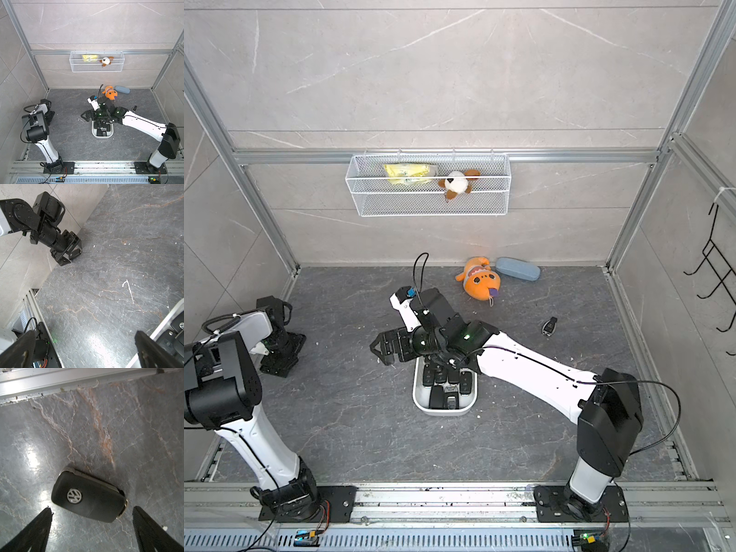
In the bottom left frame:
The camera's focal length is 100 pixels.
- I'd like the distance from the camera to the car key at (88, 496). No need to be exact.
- roughly 0.09 meters
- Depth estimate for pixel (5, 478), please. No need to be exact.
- roughly 0.10 meters
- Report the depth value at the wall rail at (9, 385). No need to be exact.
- roughly 0.08 meters
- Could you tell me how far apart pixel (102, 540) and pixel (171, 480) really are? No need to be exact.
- roughly 0.10 meters
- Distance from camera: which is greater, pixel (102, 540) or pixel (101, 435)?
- pixel (102, 540)
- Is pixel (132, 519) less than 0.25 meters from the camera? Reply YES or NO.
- YES
